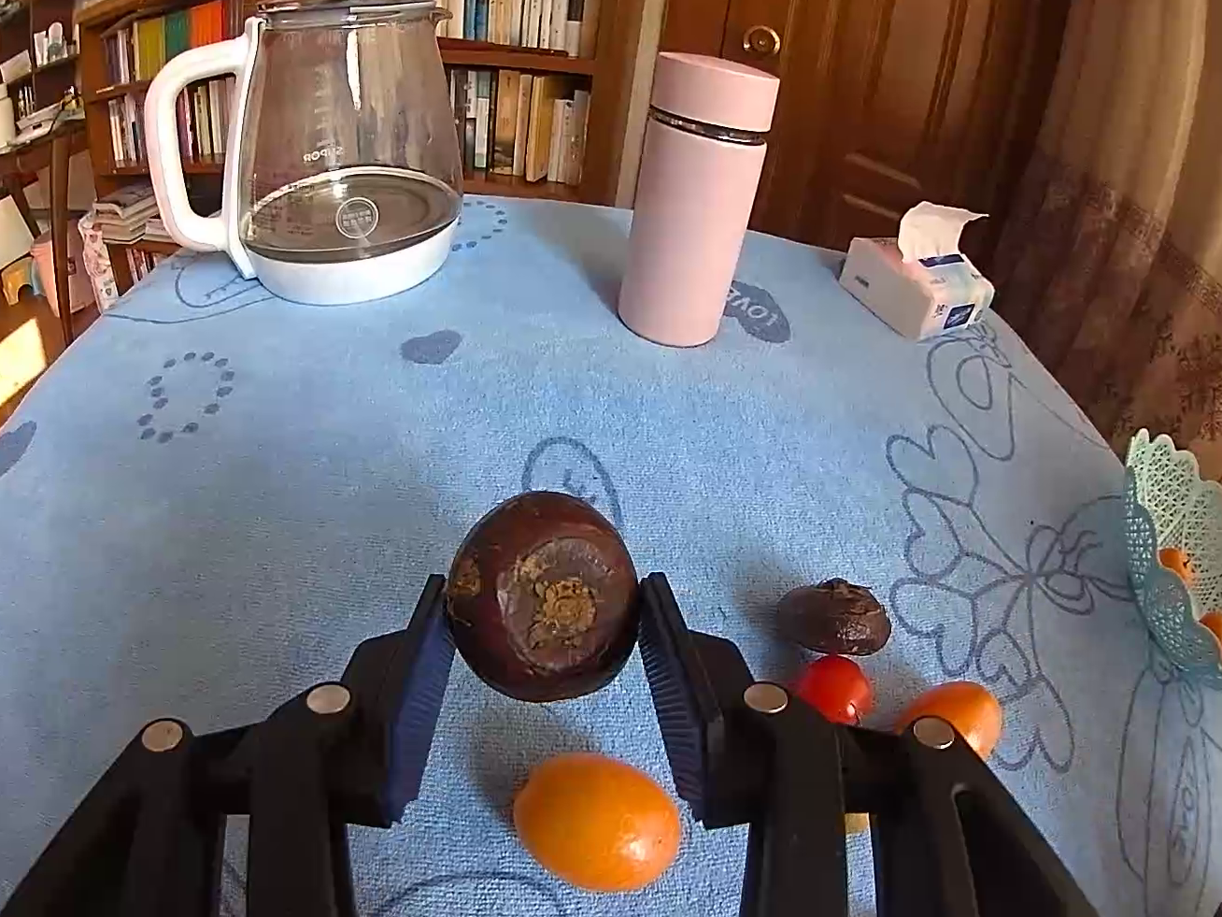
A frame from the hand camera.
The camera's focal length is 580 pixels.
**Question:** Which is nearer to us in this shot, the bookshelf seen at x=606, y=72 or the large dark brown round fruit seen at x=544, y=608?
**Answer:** large dark brown round fruit

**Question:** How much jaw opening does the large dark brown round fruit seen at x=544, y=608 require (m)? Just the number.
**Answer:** 0.037

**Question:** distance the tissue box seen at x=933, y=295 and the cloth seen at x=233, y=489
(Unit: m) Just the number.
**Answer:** 0.451

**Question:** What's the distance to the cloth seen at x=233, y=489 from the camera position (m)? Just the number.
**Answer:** 0.207

